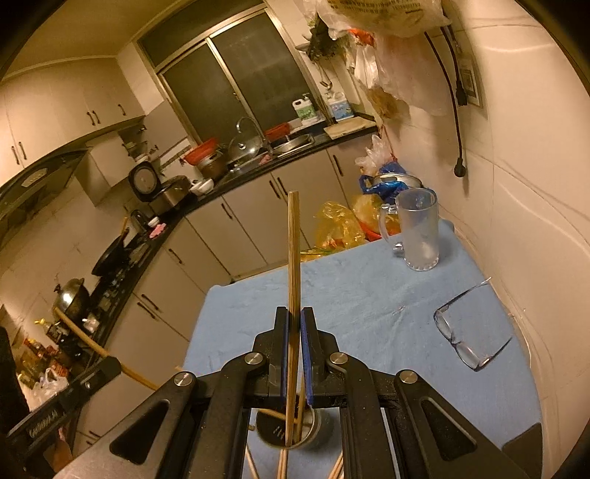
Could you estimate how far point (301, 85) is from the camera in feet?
4.696

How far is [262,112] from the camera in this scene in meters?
1.583

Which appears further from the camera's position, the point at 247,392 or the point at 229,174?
the point at 229,174

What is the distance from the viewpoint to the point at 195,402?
60 mm

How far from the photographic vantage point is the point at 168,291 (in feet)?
3.870

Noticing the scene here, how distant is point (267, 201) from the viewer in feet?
4.754

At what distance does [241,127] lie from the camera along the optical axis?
165.6cm

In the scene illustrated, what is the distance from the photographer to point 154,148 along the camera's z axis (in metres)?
1.639

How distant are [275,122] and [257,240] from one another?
988mm

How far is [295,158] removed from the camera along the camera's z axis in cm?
125.9

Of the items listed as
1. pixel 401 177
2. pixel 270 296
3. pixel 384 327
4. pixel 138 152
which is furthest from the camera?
pixel 138 152

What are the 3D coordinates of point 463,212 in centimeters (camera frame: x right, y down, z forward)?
(53.1, -12.9, 54.3)

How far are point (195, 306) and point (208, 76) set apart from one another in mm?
1819

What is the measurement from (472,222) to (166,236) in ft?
5.067

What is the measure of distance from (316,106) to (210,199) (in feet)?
3.607

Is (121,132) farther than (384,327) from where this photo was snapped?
Yes

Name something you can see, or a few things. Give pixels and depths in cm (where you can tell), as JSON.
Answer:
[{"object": "lighter chopstick", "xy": [292, 251]}, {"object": "blue towel", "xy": [350, 287], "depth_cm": 46.4}, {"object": "frosted glass mug", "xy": [418, 231]}]

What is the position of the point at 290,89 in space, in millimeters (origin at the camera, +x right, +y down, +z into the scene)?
(-6, -1314, 1458)
